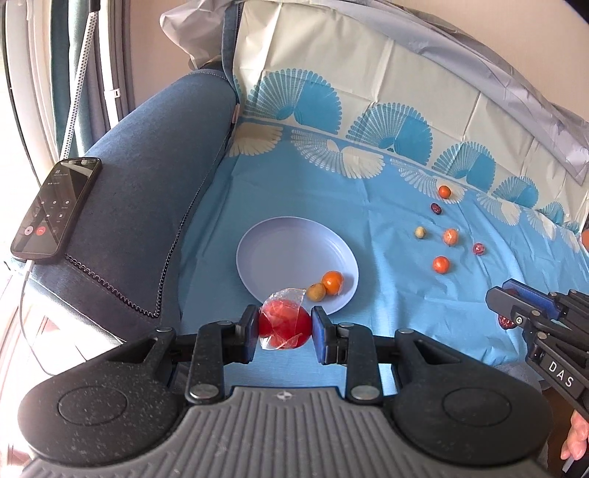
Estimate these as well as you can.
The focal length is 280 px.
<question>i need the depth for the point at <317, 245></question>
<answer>roughly 48.4 centimeters</answer>
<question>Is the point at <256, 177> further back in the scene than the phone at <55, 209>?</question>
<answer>yes</answer>
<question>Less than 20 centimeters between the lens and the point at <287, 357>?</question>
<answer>no</answer>
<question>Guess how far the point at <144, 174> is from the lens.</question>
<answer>roughly 32.2 centimeters</answer>
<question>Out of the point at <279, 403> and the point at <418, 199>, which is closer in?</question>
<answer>the point at <279, 403></answer>
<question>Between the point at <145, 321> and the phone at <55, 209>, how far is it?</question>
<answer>roughly 16.7 centimeters</answer>
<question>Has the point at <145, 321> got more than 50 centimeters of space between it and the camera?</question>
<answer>no</answer>
